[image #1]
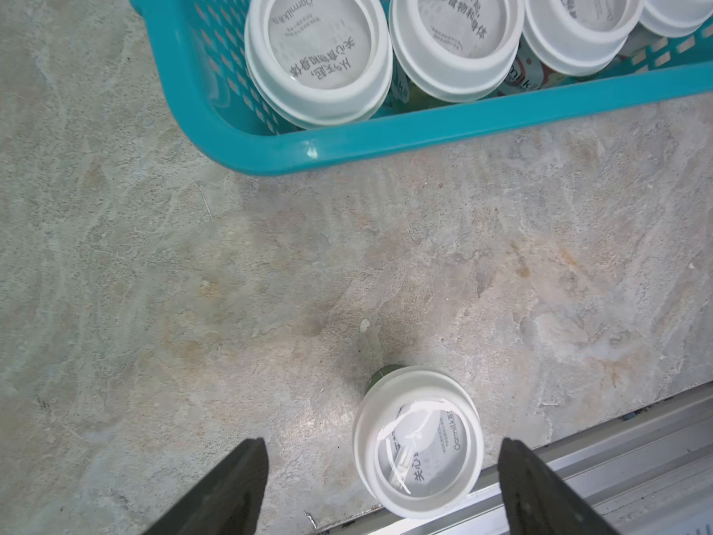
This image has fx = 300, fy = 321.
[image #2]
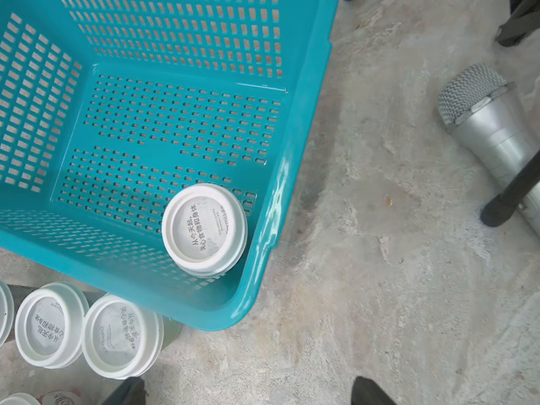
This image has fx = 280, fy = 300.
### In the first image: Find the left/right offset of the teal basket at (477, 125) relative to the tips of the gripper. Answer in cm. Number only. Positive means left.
-3.8

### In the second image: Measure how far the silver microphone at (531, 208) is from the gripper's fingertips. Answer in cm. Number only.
26.2

